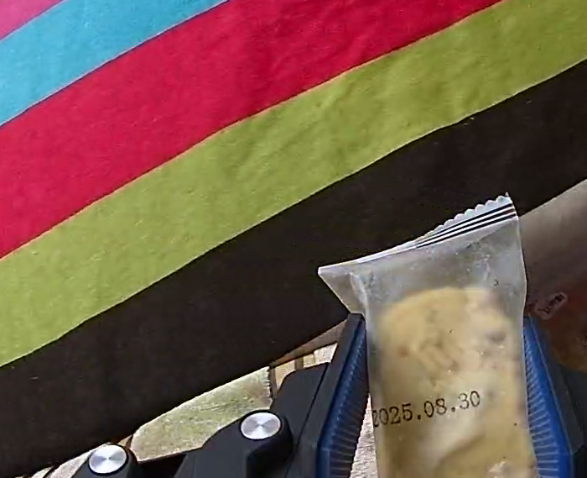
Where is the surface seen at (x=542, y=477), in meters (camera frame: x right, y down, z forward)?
(0.040, 0.043, 0.076)

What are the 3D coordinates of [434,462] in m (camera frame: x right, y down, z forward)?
(0.026, 0.046, 0.095)

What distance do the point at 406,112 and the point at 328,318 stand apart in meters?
0.08

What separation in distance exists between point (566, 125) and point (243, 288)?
5.36 inches

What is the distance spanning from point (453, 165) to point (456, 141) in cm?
1.1

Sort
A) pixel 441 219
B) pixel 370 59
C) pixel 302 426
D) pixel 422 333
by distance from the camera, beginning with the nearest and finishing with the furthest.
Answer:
1. pixel 302 426
2. pixel 422 333
3. pixel 441 219
4. pixel 370 59

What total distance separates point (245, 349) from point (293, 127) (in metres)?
0.08

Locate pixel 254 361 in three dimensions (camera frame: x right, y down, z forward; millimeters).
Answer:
(-14, 40, 169)

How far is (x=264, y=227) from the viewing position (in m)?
0.18

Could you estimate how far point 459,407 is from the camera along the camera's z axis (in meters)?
0.10

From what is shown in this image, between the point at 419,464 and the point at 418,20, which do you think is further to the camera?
the point at 418,20

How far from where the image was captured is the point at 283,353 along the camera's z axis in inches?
6.61

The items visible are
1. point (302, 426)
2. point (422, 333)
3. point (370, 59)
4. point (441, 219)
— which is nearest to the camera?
point (302, 426)

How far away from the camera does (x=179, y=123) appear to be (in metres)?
0.20

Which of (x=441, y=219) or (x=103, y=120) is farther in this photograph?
(x=103, y=120)

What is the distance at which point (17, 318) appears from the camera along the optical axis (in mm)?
188

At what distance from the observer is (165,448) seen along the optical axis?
0.15m

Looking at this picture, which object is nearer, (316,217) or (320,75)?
(316,217)

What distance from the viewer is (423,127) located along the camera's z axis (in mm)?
186

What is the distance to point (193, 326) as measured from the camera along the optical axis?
6.92 inches

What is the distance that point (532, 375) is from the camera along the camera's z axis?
0.09 metres

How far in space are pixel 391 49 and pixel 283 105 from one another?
1.97 inches

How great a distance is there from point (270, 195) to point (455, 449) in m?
0.12
